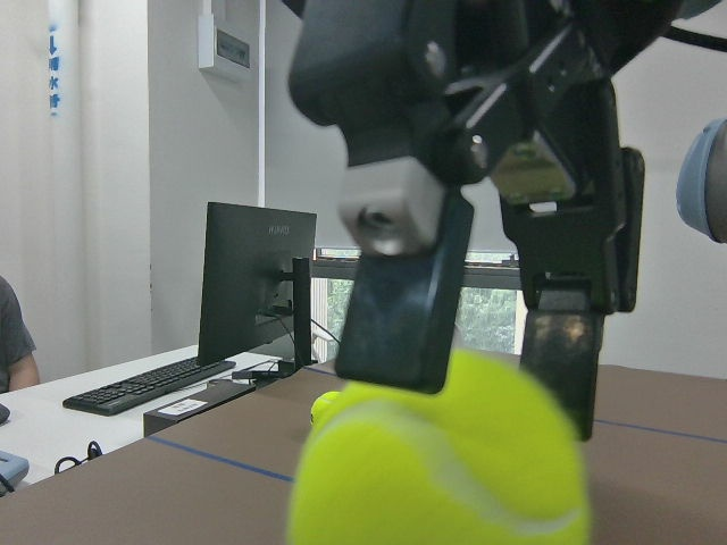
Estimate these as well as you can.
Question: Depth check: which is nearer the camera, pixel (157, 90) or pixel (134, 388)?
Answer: pixel (134, 388)

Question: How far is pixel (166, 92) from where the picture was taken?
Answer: roughly 2.23 metres

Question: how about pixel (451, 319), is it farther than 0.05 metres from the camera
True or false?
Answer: true

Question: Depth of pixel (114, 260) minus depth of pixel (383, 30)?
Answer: roughly 2.18 metres

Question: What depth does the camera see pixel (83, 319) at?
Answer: roughly 2.35 metres

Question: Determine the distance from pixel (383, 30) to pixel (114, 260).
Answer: roughly 2.43 metres

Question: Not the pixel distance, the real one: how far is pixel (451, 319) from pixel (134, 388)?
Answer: roughly 1.26 metres

